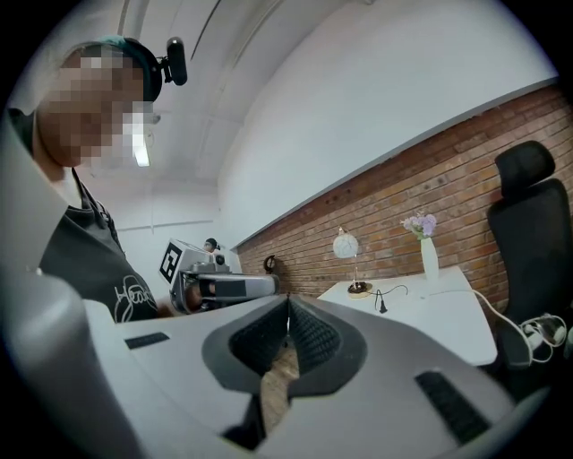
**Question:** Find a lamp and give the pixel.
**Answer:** (346, 245)

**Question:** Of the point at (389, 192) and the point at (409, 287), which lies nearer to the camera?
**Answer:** point at (409, 287)

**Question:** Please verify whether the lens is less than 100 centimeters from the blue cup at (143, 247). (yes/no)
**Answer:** Not in view

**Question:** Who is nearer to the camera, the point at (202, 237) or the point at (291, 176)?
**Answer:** point at (291, 176)

